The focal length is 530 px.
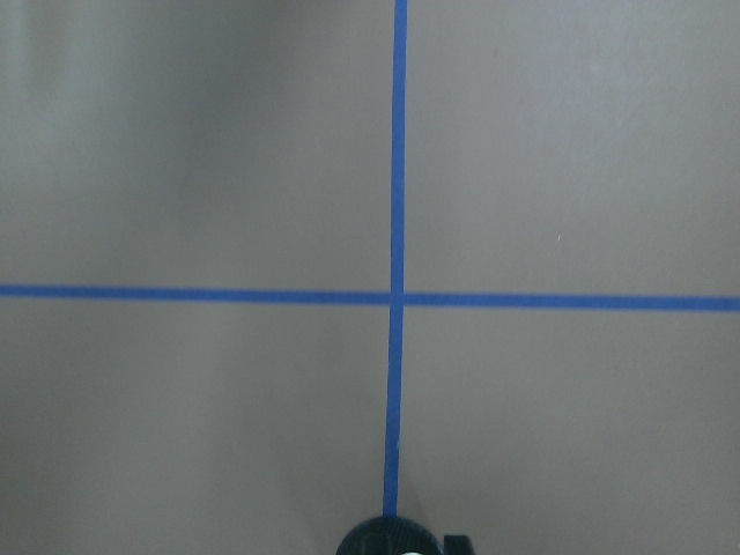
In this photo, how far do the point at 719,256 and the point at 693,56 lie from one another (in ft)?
0.49

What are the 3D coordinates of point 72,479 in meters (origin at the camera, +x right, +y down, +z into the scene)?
(-0.230, 0.157, 0.410)

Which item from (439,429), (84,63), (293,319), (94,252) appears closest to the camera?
(439,429)

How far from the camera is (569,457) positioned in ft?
1.18

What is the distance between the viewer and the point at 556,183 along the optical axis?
38.9 centimetres

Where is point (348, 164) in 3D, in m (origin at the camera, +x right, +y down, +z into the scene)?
(-0.017, -0.086, 0.416)

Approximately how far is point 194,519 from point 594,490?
28.3cm

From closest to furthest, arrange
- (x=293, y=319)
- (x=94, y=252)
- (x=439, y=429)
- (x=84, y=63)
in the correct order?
(x=439, y=429)
(x=293, y=319)
(x=94, y=252)
(x=84, y=63)

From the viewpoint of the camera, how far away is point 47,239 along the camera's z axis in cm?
44.5

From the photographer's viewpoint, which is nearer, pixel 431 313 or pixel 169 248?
pixel 431 313

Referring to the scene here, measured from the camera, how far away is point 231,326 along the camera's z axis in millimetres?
410

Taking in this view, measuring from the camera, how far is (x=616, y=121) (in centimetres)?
38.9

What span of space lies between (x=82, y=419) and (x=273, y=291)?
0.18m

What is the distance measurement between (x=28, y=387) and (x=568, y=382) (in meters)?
0.42

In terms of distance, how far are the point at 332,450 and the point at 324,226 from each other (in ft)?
0.55

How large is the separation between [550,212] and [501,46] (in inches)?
5.35

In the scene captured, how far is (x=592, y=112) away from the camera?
39.3cm

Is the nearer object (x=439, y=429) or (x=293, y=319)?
(x=439, y=429)

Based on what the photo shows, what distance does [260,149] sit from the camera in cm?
42.9

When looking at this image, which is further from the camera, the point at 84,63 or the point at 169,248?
the point at 84,63

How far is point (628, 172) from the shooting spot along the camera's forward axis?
38.2 cm

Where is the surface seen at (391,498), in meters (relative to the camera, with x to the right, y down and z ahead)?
(0.015, 0.156, 0.373)

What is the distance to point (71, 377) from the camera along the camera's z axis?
1.388 ft
